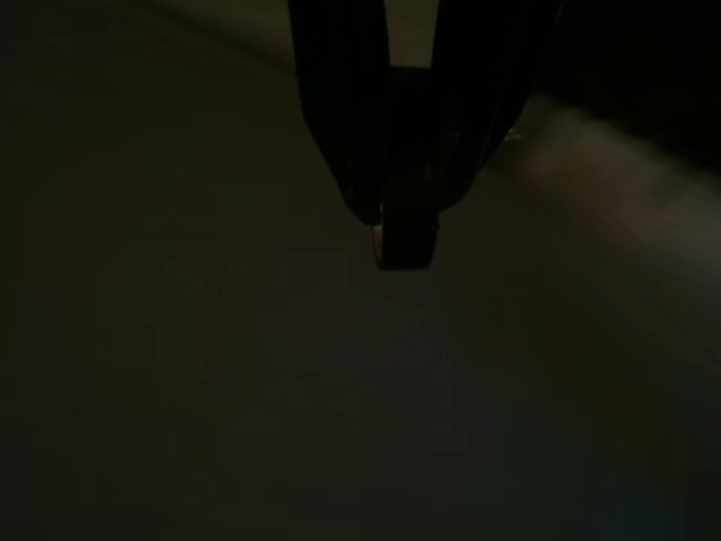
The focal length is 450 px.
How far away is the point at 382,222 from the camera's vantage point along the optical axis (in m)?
0.090
